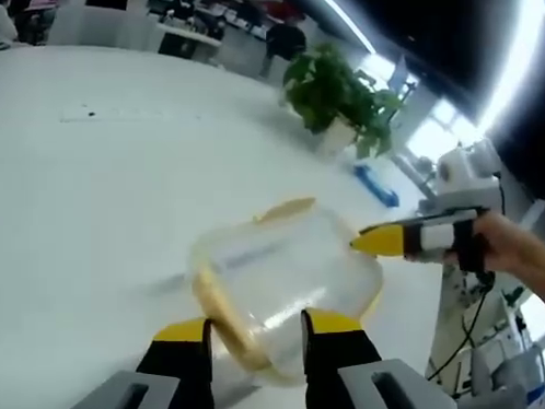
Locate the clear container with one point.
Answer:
[281, 279]

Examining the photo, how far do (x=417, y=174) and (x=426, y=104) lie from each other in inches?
57.96

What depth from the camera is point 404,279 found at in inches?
14.97

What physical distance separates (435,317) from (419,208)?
637 mm

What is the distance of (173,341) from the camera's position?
7.4cm

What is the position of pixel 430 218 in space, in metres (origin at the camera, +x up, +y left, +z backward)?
(-0.015, -0.183, -0.223)

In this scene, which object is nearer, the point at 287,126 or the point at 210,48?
the point at 287,126

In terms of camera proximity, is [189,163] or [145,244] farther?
[189,163]

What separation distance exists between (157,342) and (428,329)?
43.9 cm

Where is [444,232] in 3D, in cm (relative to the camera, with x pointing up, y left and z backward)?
(-2.4, -15.6, -16.6)

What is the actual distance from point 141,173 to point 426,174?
178.98 inches

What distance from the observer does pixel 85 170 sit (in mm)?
189

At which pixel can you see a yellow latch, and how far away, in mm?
(227,317), 102 mm

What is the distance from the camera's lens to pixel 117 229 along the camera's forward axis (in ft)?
0.56

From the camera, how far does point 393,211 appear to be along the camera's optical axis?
646 millimetres

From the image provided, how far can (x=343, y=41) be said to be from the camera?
4.30 metres

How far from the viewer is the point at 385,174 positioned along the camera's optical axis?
1.00 m

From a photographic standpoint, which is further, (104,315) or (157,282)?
(157,282)

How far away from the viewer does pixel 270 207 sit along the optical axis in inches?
12.51
